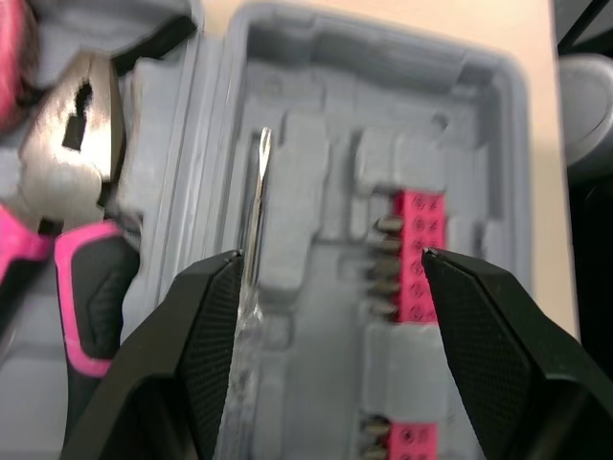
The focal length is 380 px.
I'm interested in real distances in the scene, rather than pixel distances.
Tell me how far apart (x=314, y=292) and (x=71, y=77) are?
0.344 ft

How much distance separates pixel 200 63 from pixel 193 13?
0.018 meters

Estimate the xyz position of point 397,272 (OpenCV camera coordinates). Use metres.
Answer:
(0.033, 0.014, 0.134)

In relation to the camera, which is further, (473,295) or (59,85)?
(59,85)

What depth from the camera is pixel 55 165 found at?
115 millimetres

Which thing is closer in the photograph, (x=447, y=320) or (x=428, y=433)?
(x=447, y=320)

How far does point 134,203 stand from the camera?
11.9cm

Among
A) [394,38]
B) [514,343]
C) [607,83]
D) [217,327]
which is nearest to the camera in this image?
[514,343]

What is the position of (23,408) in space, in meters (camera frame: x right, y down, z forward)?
(-0.083, 0.051, 0.111)

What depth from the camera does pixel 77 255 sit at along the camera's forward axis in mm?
109

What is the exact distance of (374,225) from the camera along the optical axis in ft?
0.457

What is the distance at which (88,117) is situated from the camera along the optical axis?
0.391ft

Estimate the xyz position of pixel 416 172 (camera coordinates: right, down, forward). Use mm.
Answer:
(40, -22, 135)

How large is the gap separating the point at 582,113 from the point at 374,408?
256mm

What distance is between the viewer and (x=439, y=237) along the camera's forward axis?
0.136m

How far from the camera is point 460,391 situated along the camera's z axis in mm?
85

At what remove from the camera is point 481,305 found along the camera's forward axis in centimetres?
7.2

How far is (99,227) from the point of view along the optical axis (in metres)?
0.114

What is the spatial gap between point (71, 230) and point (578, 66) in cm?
32.5

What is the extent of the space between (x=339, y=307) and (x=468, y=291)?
5.8 centimetres

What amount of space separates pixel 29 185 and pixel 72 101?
0.029 m

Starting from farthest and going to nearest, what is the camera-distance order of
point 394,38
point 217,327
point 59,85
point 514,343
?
point 394,38 > point 59,85 > point 217,327 > point 514,343

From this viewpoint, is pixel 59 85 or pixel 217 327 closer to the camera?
pixel 217 327
